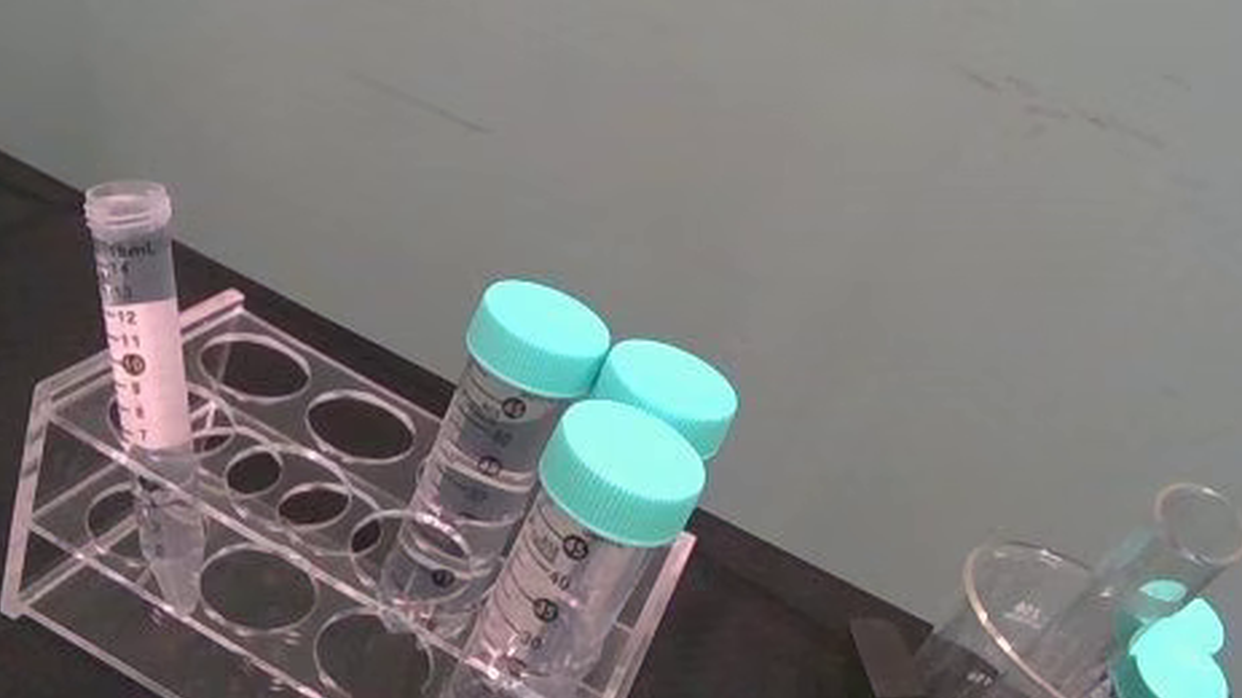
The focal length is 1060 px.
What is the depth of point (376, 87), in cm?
80.7
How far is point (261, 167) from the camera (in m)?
0.86
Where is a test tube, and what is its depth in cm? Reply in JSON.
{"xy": [127, 216], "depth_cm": 23.8}
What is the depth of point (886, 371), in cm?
76.6
